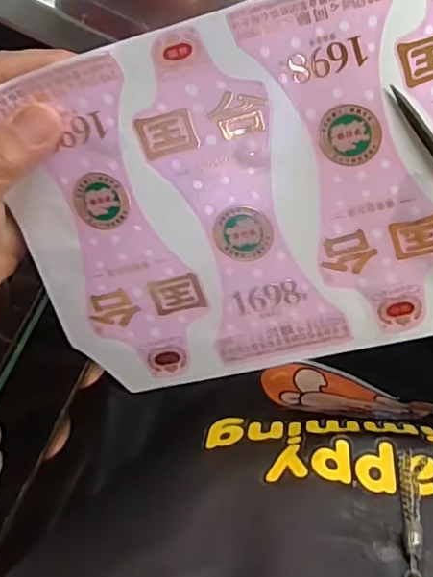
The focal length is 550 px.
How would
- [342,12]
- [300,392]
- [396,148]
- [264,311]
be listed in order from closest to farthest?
[342,12], [396,148], [264,311], [300,392]

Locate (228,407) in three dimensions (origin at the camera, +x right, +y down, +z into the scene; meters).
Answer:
(0.010, 0.059, 0.320)

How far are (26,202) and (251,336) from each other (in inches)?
4.71

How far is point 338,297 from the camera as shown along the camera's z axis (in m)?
0.25

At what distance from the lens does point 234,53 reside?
0.21 m

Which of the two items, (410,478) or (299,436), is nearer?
(410,478)

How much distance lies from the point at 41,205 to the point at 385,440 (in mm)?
189

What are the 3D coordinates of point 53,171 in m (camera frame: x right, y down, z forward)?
(-0.071, -0.054, 0.255)

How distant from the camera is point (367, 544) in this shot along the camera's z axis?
0.729ft

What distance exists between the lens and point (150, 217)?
25.3 centimetres

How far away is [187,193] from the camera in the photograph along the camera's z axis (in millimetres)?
243

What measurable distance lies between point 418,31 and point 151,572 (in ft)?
0.72

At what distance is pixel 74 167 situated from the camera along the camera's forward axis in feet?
0.83

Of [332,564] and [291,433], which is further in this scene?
[291,433]

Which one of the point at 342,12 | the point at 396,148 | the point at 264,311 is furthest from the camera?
the point at 264,311

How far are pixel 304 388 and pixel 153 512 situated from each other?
144 mm

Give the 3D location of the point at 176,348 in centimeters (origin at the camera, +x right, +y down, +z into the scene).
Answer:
(-1.7, 2.5, 28.5)

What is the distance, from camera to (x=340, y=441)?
261 millimetres

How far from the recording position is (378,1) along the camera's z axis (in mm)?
183

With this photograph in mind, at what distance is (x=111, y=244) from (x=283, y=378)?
6.39 inches

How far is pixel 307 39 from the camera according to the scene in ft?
0.64

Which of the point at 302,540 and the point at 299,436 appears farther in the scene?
the point at 299,436

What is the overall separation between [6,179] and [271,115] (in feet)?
0.36
